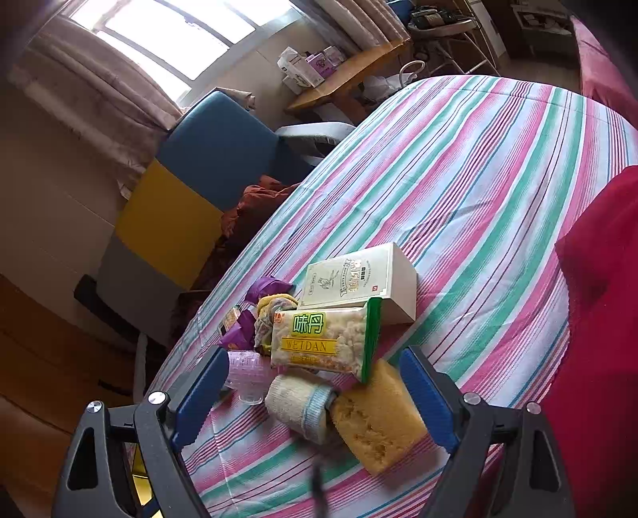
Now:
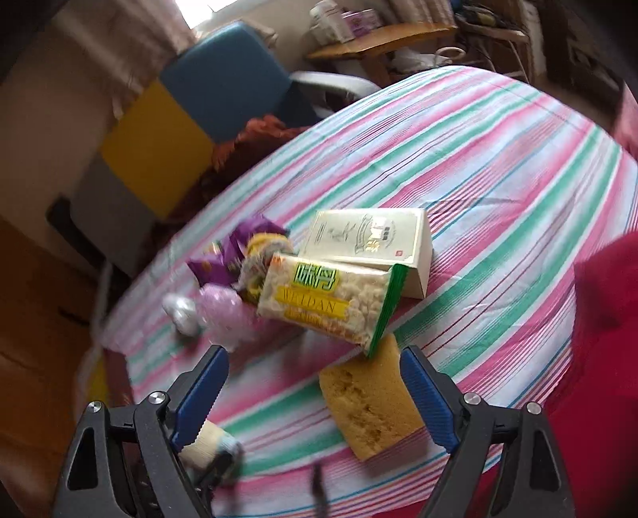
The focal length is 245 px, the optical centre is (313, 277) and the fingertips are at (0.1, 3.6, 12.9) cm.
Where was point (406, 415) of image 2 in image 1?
[403, 428]
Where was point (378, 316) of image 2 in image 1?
[362, 346]
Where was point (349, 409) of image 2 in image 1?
[354, 430]
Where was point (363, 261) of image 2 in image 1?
[346, 302]
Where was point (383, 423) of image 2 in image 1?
[385, 438]
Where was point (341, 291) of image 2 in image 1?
[330, 331]
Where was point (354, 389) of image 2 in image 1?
[357, 412]
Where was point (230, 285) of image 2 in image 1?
[251, 344]
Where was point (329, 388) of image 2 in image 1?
[337, 415]
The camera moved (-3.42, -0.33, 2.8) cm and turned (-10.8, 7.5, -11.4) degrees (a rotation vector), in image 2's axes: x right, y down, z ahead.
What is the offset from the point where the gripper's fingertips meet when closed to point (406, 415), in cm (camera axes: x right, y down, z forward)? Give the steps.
In image 1: (403, 428)
Lens distortion: too large to triangulate
Depth by eye ≈ 12.4 cm
Right of the camera ≈ 5.7 cm
Down from the camera ≈ 8.4 cm
From the fingertips = (right, down, depth) − fingertips = (5.7, 8.4, 12.4) − (0.1, 3.6, 12.9) = (5.6, 4.8, -0.5) cm
Between the fingers? no
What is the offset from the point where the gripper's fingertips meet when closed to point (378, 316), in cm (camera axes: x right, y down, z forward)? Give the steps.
In image 1: (362, 346)
Lens distortion: small
Corrected for the turn = (362, 346) rotated by (10.8, -7.5, 11.4) degrees = (319, 302)
Disparity in x = 319 − 378 = -59 px
Pixels from centre = 319 − 313 = 6 px
Depth = (focal length × move right − pixels from centre × move ahead) / disparity = (245 × (-3.42) − 6 × 2.8) / (-59) = (-837.9 − 16.8) / (-59) = -854.7 / (-59) = 14.5 cm
Right of the camera = (x − centre x) × depth / focal length = (378 − 313) × 14.5 / 245 = 3.8 cm
Down from the camera = (y − centre y) × depth / focal length = (316 − 277) × 14.5 / 245 = 2.3 cm
From the fingertips = (right, down, depth) − fingertips = (3.8, 2.3, 14.5) − (0.1, 3.6, 12.9) = (3.7, -1.3, 1.6) cm
Between the fingers? no
